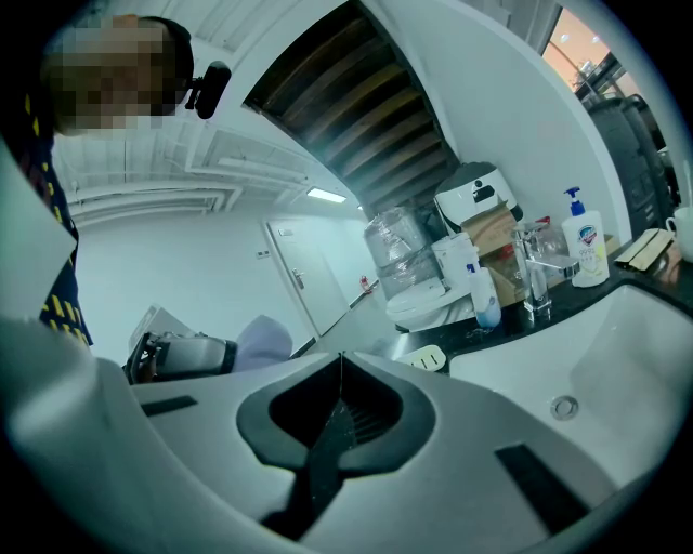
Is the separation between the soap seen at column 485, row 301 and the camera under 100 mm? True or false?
false

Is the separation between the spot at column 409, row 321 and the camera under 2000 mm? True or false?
true

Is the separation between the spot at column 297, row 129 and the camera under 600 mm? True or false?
false

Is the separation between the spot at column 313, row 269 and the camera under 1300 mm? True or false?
false

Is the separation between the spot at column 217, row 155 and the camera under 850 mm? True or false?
false

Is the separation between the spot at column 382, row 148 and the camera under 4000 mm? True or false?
true

